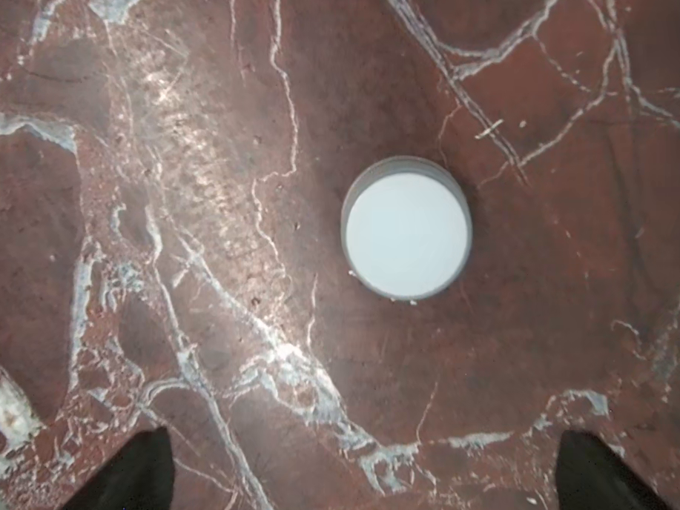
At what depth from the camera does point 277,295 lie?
17.3cm

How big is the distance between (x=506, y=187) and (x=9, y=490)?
0.697 ft

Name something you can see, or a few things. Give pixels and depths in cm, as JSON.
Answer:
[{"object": "small round white plastic cap", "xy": [408, 230], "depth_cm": 14.9}]

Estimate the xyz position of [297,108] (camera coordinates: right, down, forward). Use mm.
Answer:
(-13, -43, 151)

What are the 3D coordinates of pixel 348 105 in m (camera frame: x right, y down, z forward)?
(0.003, -0.044, 0.149)

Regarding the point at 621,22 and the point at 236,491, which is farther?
the point at 236,491

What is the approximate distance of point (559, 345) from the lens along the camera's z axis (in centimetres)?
17.1

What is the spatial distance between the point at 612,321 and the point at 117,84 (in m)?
0.174

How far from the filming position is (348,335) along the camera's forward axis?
0.578ft

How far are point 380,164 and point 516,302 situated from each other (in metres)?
0.062

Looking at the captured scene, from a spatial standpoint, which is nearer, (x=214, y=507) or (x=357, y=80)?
(x=357, y=80)

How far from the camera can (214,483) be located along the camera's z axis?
0.202 meters

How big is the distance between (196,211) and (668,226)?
0.150 metres

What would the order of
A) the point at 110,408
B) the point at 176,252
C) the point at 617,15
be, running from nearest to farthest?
the point at 617,15 → the point at 176,252 → the point at 110,408

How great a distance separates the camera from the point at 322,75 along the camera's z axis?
147 mm

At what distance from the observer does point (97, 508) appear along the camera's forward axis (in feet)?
0.272

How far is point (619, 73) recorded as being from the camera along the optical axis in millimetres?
139

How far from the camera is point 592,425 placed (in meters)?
0.180
